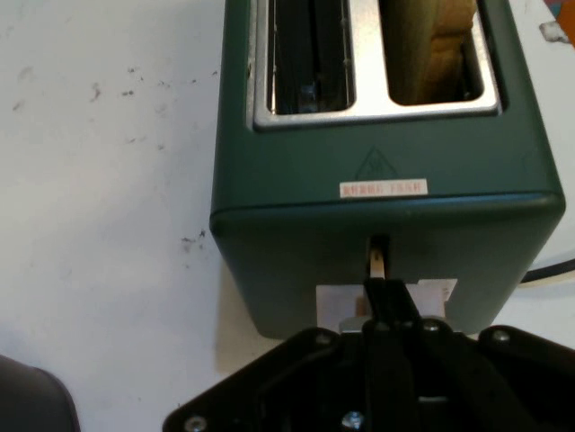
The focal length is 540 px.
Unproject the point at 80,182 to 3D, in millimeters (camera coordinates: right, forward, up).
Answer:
(-157, 413, 25)

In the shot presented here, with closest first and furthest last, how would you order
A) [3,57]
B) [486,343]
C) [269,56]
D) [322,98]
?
[486,343]
[269,56]
[322,98]
[3,57]

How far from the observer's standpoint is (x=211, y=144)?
41.7 cm

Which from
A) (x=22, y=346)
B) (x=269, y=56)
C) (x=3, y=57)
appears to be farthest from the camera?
(x=3, y=57)

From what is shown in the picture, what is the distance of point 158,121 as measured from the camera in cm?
43.3

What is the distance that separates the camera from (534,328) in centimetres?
32.5

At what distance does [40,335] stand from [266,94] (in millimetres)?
241

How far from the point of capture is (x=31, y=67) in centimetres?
47.8

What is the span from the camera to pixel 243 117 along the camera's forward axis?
21.6cm

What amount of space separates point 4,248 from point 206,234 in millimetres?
147

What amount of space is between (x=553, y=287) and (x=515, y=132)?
0.18m

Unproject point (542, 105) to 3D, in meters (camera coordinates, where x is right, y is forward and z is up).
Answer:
(0.184, 0.398, 0.080)

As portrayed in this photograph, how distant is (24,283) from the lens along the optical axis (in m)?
0.38

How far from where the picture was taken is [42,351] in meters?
0.35

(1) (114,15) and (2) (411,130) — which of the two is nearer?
(2) (411,130)

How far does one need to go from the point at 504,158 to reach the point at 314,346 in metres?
0.11

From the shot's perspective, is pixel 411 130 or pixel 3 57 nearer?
pixel 411 130

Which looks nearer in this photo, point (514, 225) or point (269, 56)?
point (514, 225)

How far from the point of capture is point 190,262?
371 mm

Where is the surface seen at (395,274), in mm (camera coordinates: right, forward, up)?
(45, 228, -25)

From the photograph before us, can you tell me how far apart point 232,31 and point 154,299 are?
0.19m

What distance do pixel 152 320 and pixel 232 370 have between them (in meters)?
0.06

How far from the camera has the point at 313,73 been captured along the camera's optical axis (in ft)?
1.10
